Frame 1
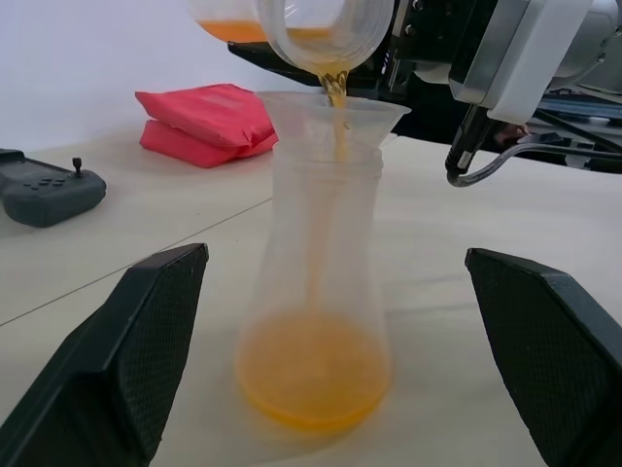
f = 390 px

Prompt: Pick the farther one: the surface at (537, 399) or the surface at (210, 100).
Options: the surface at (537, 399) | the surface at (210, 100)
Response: the surface at (210, 100)

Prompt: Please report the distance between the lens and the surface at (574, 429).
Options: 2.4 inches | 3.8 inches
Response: 2.4 inches

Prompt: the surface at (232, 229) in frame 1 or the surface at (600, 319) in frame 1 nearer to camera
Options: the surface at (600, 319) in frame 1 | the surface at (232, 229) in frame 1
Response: the surface at (600, 319) in frame 1

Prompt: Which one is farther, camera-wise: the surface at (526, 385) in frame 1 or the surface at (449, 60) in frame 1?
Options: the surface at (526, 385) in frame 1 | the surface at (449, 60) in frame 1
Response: the surface at (449, 60) in frame 1

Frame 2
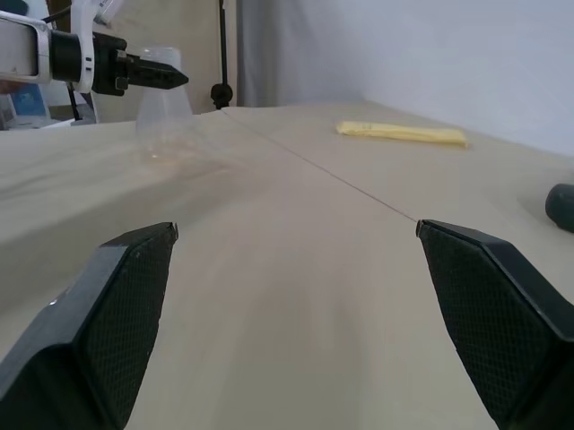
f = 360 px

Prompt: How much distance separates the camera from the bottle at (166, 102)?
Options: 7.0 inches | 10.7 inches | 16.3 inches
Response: 16.3 inches

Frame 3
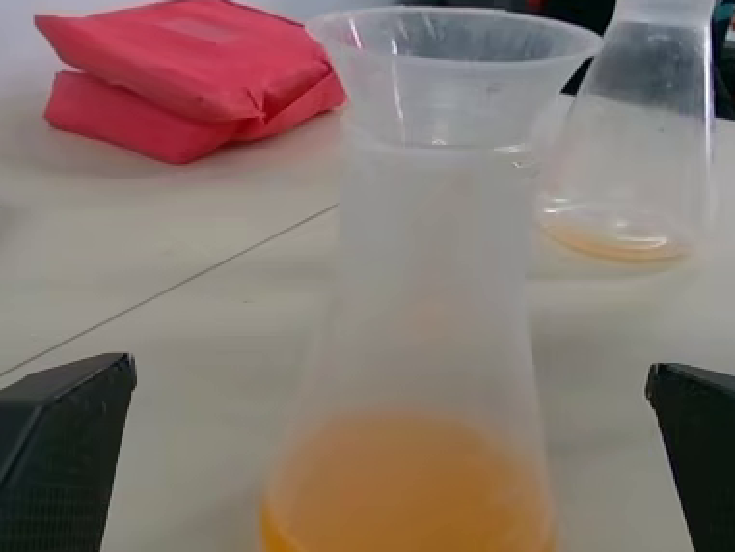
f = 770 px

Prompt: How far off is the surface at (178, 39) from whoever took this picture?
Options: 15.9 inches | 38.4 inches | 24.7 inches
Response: 24.7 inches

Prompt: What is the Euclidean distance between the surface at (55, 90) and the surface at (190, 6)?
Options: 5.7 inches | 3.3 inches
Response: 5.7 inches

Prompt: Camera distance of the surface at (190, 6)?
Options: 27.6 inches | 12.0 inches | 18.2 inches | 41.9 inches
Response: 27.6 inches

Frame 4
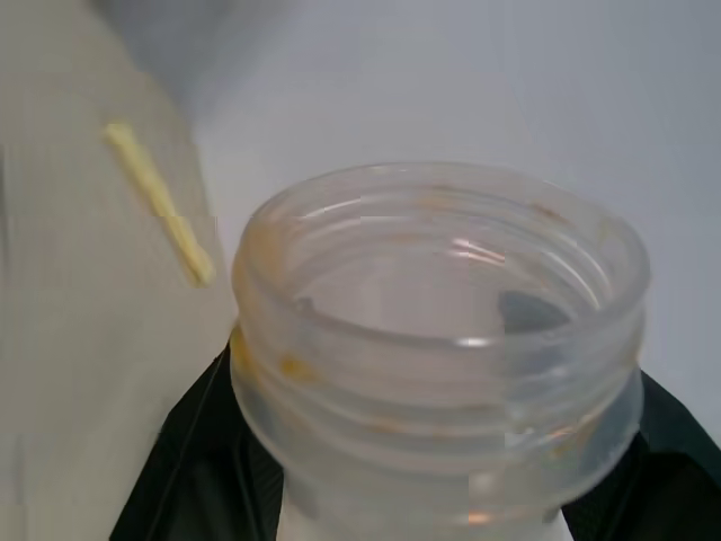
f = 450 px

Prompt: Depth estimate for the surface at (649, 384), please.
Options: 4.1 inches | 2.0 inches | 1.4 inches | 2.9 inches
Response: 2.9 inches

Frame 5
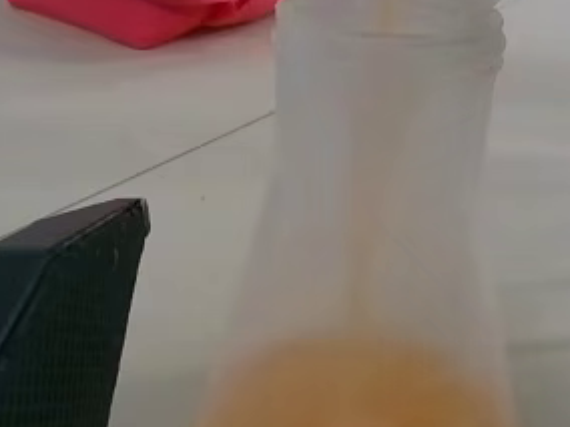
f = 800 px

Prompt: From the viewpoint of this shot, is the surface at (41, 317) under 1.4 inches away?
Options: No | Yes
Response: No

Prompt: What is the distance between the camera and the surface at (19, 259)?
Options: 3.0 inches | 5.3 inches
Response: 3.0 inches

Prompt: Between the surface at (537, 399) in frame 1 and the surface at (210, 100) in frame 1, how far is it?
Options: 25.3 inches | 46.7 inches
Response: 25.3 inches

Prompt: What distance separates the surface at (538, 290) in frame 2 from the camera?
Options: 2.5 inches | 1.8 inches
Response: 2.5 inches

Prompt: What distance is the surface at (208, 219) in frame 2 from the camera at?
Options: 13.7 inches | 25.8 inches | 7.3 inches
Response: 13.7 inches

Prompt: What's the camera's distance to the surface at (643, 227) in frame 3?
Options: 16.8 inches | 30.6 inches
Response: 16.8 inches

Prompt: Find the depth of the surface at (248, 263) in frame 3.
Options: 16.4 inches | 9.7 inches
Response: 16.4 inches

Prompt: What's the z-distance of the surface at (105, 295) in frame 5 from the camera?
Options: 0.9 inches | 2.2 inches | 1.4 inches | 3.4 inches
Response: 3.4 inches

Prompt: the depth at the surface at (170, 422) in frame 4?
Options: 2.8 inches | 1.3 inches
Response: 2.8 inches

